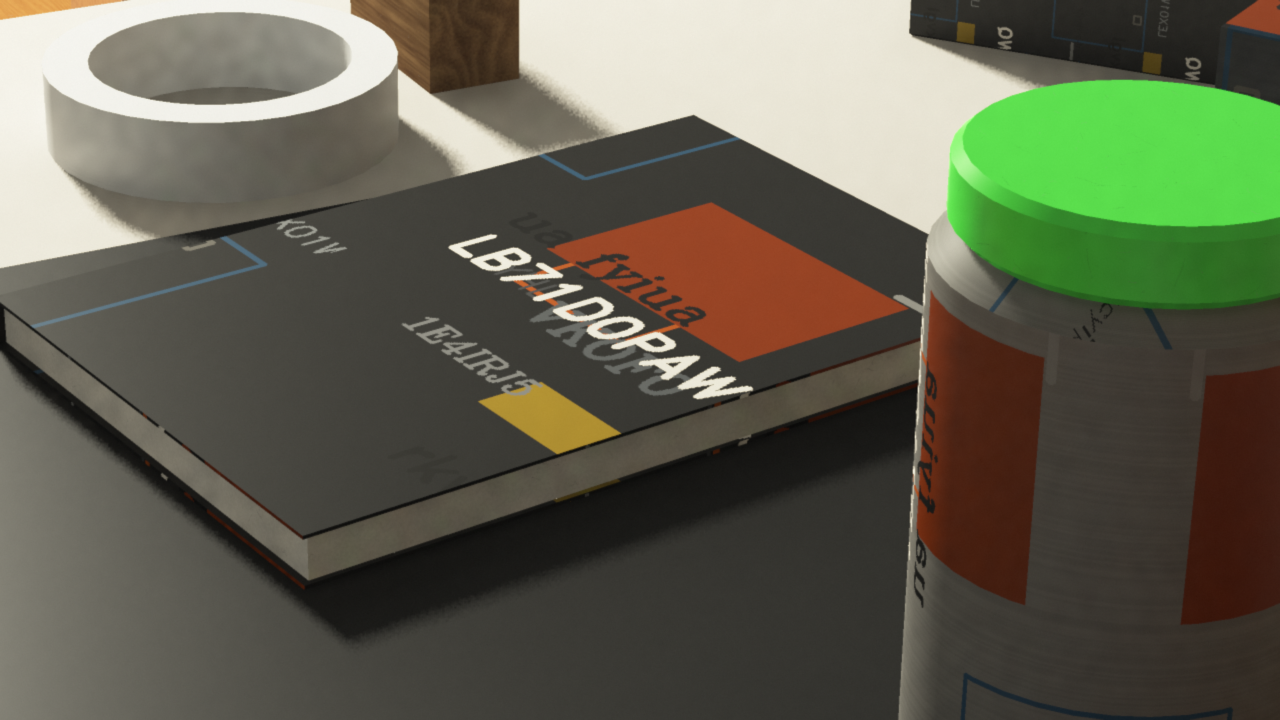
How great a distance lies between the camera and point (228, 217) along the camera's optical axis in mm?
897

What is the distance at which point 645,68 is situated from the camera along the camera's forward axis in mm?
1005

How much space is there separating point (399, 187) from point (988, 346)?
390 mm

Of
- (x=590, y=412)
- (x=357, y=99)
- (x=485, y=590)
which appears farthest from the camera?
(x=357, y=99)

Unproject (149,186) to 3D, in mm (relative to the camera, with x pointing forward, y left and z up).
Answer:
(906, 136, 48)

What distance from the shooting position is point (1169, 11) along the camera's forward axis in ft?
3.267

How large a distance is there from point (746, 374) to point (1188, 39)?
27.9cm

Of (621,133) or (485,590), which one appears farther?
(621,133)

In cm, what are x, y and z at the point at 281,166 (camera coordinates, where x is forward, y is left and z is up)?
(90.6, 10.0, 5.4)

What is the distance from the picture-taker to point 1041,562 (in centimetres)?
56.0

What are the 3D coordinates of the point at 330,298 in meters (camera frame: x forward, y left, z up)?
(0.814, 0.077, 0.015)

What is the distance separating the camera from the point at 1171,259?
53.3 cm

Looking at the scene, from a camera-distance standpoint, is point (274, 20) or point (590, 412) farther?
point (274, 20)

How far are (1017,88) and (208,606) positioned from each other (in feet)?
1.257

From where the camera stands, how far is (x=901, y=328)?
2.637ft

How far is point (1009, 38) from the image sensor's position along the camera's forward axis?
3.350ft

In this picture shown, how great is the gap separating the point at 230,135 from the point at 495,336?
139 mm

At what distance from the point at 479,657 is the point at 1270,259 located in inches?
8.59

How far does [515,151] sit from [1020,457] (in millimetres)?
409

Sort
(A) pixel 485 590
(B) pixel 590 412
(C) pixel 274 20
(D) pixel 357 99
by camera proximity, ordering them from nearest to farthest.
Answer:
1. (A) pixel 485 590
2. (B) pixel 590 412
3. (D) pixel 357 99
4. (C) pixel 274 20

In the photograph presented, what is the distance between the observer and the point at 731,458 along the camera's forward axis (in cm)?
76.9

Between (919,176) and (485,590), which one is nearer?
(485,590)

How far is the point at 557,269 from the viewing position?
0.832 meters
